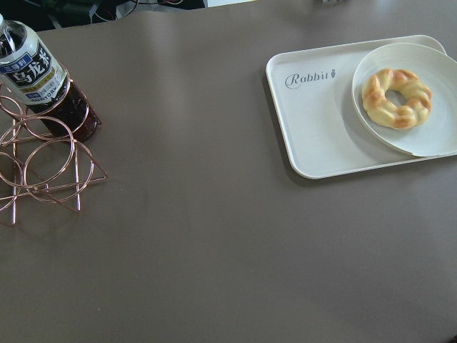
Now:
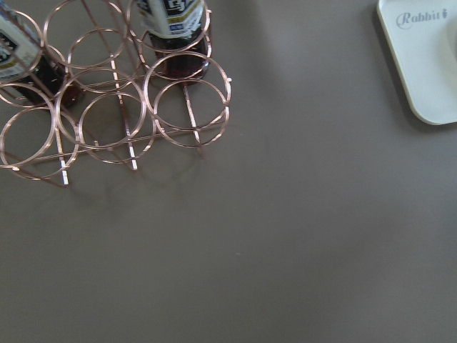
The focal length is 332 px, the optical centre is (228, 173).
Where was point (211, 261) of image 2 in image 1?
[74, 317]
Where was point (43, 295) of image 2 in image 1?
out of view
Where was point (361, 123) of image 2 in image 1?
[242, 178]
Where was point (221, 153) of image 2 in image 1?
[99, 207]
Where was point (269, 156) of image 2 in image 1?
[147, 210]
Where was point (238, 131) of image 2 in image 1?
[120, 187]
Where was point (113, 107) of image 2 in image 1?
[5, 164]
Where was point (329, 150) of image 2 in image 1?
[207, 205]
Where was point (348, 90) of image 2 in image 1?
[231, 147]
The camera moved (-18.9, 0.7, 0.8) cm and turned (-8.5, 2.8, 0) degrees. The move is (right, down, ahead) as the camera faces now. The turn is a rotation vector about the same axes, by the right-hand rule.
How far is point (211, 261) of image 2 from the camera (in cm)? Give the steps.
Same point in image 1: (74, 317)
Lens distortion: small
Corrected for the turn = (74, 317) rotated by (8.5, -2.8, 0) degrees = (62, 264)
Disparity in x = 62 - 211 = -149 px
Pixels from centre = 62 - 228 = -166 px
Depth = (focal length × move right - pixels from centre × move ahead) / disparity = (332 × (-18.9) - (-166) × 0.8) / (-149) = (-6274.8 - (-132.8)) / (-149) = -6142 / (-149) = 41.2 cm
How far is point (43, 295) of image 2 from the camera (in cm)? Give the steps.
Same point in image 1: out of view, so can't triangulate
Estimated depth ≈ 39.5 cm
